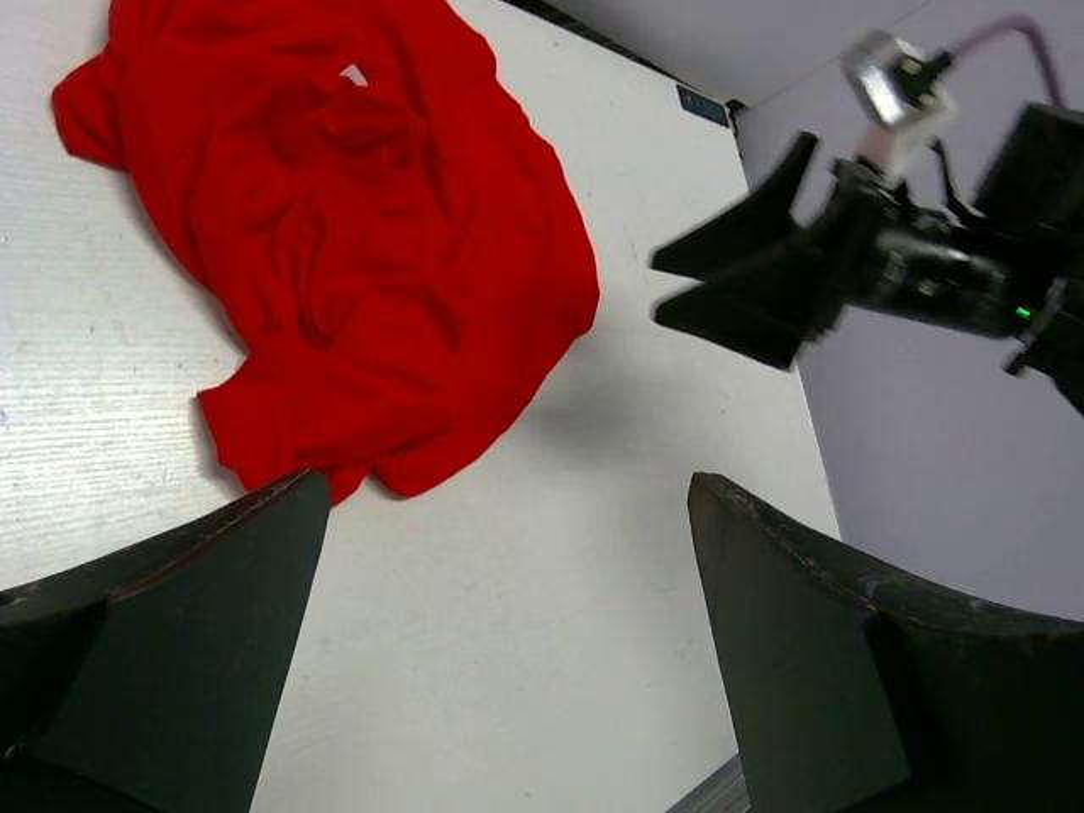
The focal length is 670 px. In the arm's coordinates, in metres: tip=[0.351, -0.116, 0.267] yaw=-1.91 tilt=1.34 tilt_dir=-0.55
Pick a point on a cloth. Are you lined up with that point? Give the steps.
Cloth: pixel (332, 160)
Spot straight below the gripper: (183, 586)
Error right in the picture ≈ 0.033 m
Error up in the picture ≈ 0.265 m
Picture right, in the arm's axes = (cos(yaw), sin(yaw)) = (cos(-1.91), sin(-1.91)) = (-0.333, -0.943)
Picture up, in the arm's axes = (-sin(yaw), cos(yaw)) = (0.943, -0.333)
Move = error right × picture right + error up × picture up = 0.033 × (-0.333, -0.943) + 0.265 × (0.943, -0.333) = (0.239, -0.119) m
Target = tip + move = (0.351, -0.116) + (0.239, -0.119) = (0.590, -0.235) m
Distance to move = √(0.239² + (-0.119)²) = 0.267 m
Lined up (within 0.02 m)? 0.267 ≥ 0.02, so no
